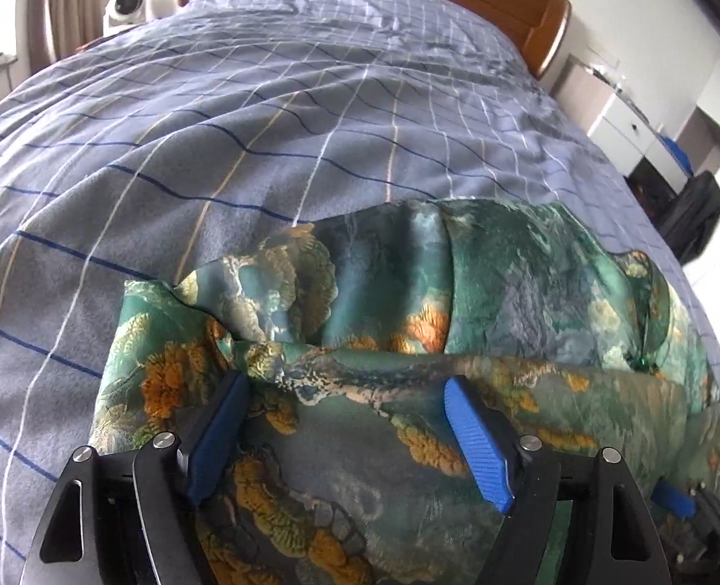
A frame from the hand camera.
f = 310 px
Question: The spot at column 190, row 403 from the spot at column 116, row 105, distance, in cm? Reply in plain English.
Answer: Around 28.3 cm, point to point.

Question: What is the true 3D distance from the spot at column 551, row 255 to the spot at column 417, row 132, in cm? Reply in plain English.
Answer: Estimated: 16.6 cm.

Question: What's the distance to the spot at column 417, row 132 from the camera position, in cm? Reply in plain English.
Answer: Looks like 24.7 cm.

Question: depth from camera for the spot at column 116, row 105
Use cm. Reply in plain English.
Answer: Roughly 17.6 cm from the viewpoint.

Question: What's the depth of the spot at column 551, row 255 in this frame, in cm? Reply in plain English.
Answer: I'd estimate 14.8 cm.

